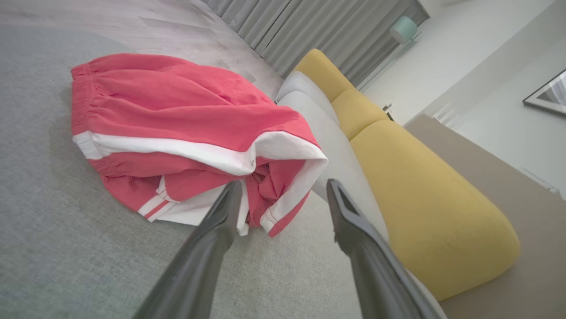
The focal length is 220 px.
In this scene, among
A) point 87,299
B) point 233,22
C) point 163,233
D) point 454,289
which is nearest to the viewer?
point 87,299

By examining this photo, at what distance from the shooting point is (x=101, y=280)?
133 mm

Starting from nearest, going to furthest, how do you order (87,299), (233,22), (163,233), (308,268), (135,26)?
(87,299) → (163,233) → (308,268) → (135,26) → (233,22)

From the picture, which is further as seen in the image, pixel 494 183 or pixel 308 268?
pixel 494 183

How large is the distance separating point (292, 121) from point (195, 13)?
108.15 inches

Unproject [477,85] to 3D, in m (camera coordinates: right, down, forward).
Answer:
(1.528, -0.660, 1.622)

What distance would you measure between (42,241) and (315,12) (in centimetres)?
370.5

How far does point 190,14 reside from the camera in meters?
2.07

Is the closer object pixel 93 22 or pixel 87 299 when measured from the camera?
pixel 87 299

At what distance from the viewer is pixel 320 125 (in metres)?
1.07

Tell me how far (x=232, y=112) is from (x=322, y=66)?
2.78 meters

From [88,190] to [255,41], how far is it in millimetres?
3622

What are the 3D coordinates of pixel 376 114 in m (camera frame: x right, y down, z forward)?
(0.746, -0.444, 1.710)

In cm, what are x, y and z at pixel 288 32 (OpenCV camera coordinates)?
(8.3, -202.4, 313.0)

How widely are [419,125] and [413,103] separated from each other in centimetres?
33.6

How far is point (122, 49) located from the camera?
0.952 ft

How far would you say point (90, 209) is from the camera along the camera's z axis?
15.2 centimetres

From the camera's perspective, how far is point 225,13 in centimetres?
304.2

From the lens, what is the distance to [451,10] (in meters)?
2.53

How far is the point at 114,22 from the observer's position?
3.437 ft

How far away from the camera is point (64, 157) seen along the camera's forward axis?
0.524 feet

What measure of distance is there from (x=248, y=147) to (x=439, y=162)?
1.11m
